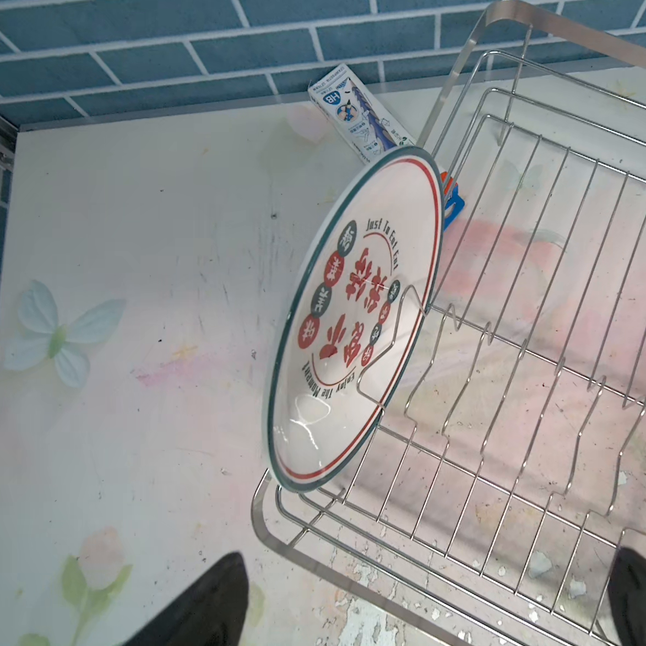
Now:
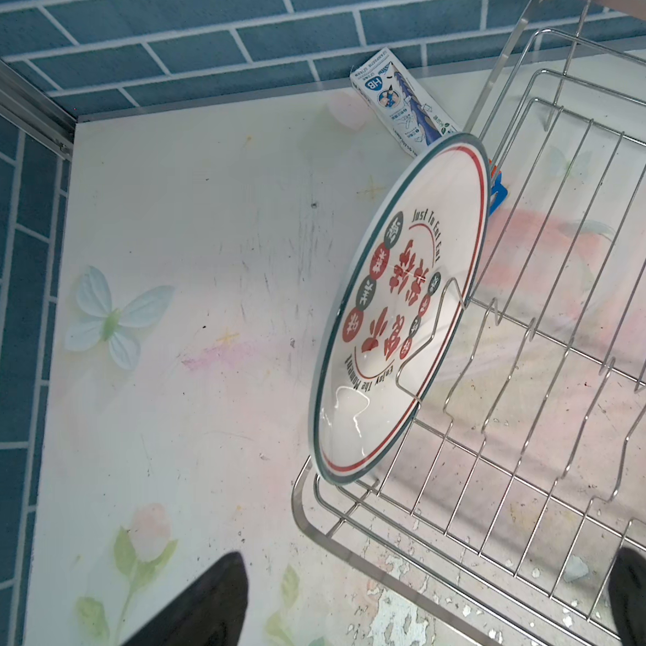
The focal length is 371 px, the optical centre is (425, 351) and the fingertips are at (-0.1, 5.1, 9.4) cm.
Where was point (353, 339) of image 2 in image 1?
[309, 345]
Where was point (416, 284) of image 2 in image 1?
[374, 291]
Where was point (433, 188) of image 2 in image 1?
[384, 197]
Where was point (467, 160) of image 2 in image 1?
[418, 171]
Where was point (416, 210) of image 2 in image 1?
[369, 219]
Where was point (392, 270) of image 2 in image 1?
[348, 278]
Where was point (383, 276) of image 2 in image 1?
[338, 284]
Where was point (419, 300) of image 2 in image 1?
[379, 307]
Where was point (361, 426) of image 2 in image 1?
[315, 435]
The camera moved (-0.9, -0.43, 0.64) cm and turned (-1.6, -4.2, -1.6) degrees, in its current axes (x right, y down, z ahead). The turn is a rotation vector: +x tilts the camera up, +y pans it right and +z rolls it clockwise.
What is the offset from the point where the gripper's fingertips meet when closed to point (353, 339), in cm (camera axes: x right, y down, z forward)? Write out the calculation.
In image 1: (309, 345)
Lens distortion: small
With the camera's turn undone = (309, 345) rotated by (1.6, 4.2, 1.6) degrees = (338, 332)
Shift in x = 338 - 353 = -15 px
Pixels from centre = 338 - 425 = -87 px
Depth = (focal length × move right - pixels from centre × move ahead) / shift = (371 × (-0.9) - (-87) × 0.64) / (-15) = (-333.9 - (-55.68)) / (-15) = -278.22 / (-15) = 18.5 cm
Right of the camera = (x - centre x) × depth / focal length = (353 - 425) × 18.5 / 371 = -3.6 cm
Down from the camera = (y - centre y) × depth / focal length = (339 - 351) × 18.5 / 371 = -0.6 cm
Offset = (right, down, depth) - fingertips = (-3.6, -0.6, 18.5) - (-0.1, 5.1, 9.4) = (-3.5, -5.7, 9.1) cm
Between the fingers? no
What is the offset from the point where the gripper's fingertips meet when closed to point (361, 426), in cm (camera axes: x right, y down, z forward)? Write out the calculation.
In image 1: (315, 435)
Lens distortion: small, but non-square pixels can throw off triangulation
Depth ≈ 22.5 cm
Right of the camera ≈ -3.9 cm
Down from the camera ≈ 4.2 cm
Offset = (right, down, depth) - fingertips = (-3.9, 4.2, 22.5) - (-0.1, 5.1, 9.4) = (-3.8, -0.9, 13.1) cm
Between the fingers? no
